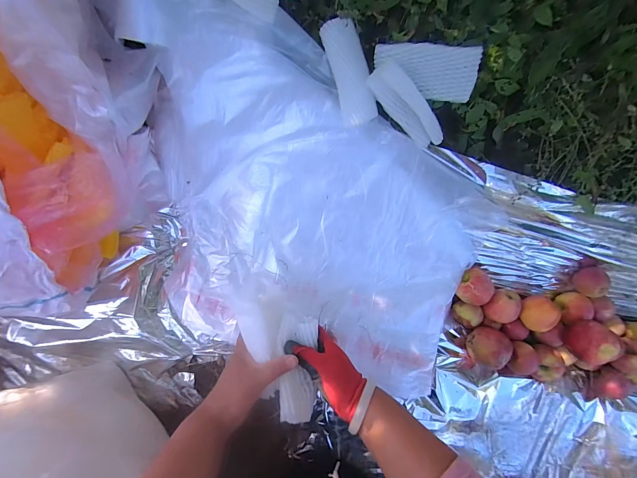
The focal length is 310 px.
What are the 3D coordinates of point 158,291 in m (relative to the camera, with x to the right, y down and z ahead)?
(-0.328, 0.107, 0.633)

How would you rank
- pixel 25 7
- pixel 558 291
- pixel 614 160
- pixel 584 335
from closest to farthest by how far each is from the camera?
pixel 25 7 → pixel 614 160 → pixel 584 335 → pixel 558 291

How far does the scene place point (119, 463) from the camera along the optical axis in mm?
419

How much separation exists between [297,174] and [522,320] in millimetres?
560

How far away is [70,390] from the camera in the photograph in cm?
47.8

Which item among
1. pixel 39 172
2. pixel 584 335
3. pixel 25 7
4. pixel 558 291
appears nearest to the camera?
pixel 25 7

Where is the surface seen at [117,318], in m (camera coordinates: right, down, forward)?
(-0.394, 0.157, 0.606)

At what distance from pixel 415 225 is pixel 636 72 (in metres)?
0.39

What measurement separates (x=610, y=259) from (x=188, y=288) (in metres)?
0.85

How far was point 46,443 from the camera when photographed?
38.7 centimetres

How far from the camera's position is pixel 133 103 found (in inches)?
19.45

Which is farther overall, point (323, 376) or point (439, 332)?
point (439, 332)

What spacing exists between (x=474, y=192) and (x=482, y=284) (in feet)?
0.59

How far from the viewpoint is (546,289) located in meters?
0.67

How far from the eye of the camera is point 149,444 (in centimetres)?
46.8

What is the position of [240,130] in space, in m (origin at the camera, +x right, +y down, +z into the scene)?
(-0.142, -0.198, 0.564)

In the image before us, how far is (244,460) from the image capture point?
606mm

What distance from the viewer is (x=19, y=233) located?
45.0 cm

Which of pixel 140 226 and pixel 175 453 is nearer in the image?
pixel 175 453

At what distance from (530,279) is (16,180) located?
3.155 ft

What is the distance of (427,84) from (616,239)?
1.518 ft

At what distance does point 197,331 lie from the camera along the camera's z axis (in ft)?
2.02
